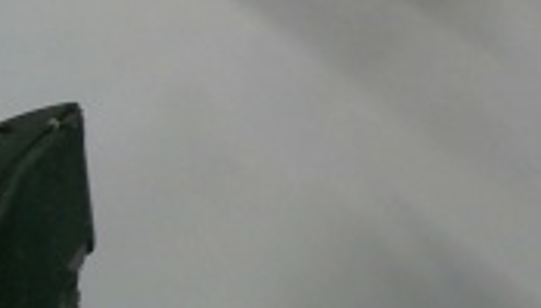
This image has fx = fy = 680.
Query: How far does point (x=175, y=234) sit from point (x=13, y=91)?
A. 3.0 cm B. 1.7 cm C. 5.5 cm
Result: C
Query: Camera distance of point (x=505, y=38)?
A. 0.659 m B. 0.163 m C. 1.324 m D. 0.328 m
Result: B
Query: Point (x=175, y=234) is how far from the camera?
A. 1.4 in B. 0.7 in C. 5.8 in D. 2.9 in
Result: C
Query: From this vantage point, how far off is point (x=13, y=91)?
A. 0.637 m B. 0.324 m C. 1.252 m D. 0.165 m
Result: D
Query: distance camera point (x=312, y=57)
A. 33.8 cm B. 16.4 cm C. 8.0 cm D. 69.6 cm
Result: B
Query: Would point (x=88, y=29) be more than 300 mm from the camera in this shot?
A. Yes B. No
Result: B
